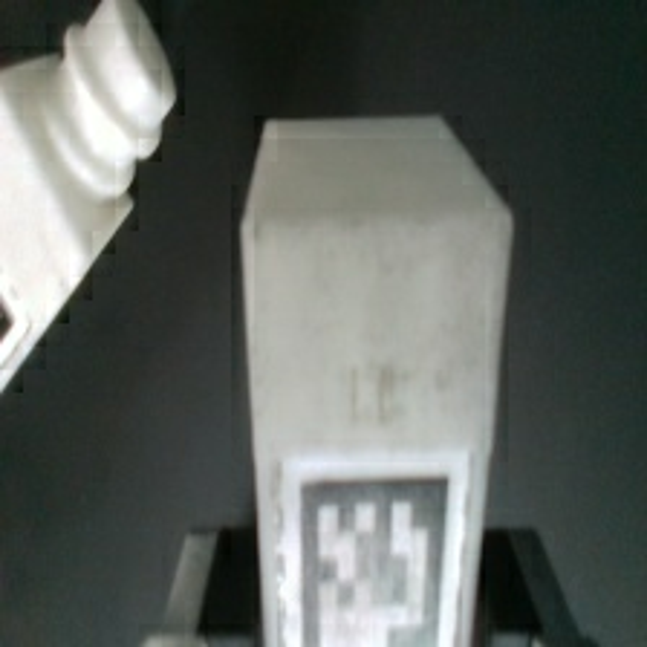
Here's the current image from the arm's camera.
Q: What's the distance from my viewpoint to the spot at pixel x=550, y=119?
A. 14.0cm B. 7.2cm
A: A. 14.0cm
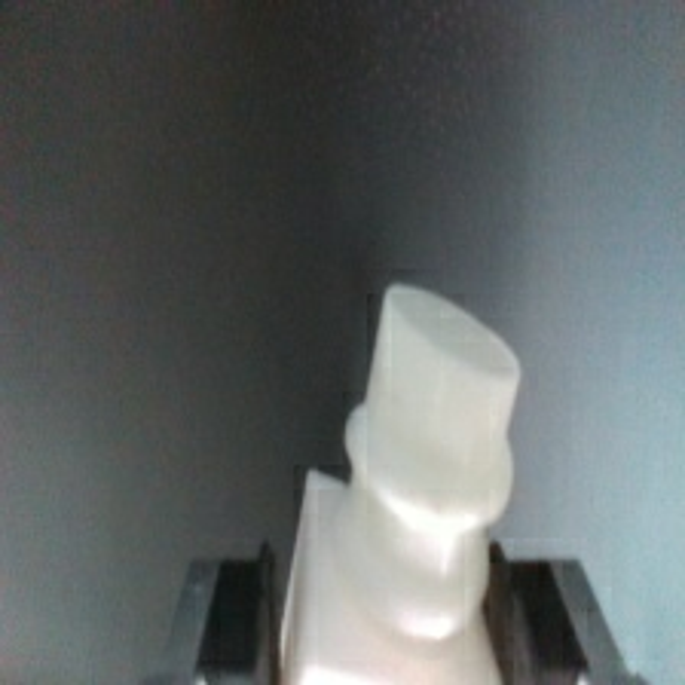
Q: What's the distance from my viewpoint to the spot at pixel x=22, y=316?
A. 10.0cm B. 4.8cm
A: A. 10.0cm
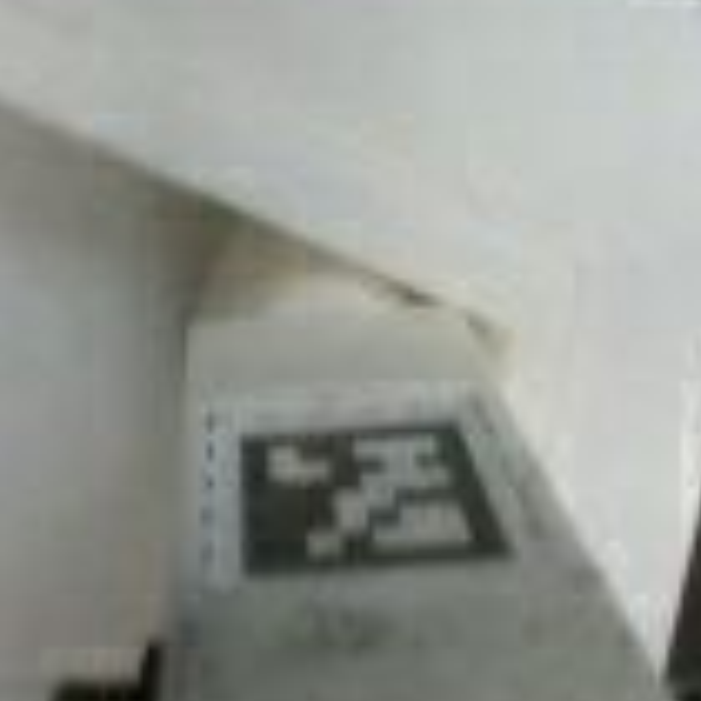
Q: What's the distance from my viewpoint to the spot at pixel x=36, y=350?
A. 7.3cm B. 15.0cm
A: B. 15.0cm
